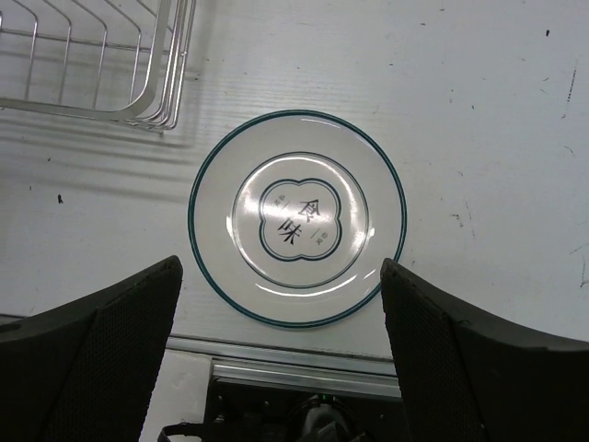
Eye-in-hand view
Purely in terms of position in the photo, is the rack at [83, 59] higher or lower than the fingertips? higher
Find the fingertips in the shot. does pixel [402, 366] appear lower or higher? lower
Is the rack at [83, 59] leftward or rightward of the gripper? left
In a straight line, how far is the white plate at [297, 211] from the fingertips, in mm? 162mm
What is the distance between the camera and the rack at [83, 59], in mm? 321mm
